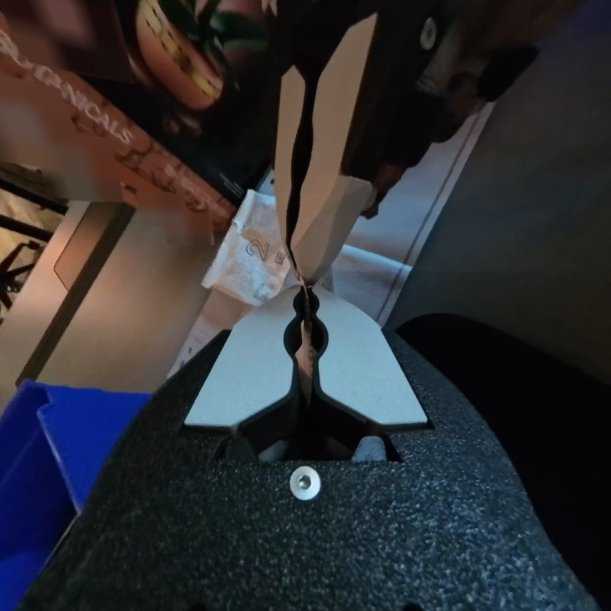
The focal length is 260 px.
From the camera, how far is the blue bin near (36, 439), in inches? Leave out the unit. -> 8.4
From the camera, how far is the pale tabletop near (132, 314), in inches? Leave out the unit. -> 12.6
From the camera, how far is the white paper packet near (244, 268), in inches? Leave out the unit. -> 9.5
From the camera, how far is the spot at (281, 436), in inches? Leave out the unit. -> 2.9
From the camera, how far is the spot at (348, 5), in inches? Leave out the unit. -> 3.2
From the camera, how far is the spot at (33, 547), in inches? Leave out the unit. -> 10.2
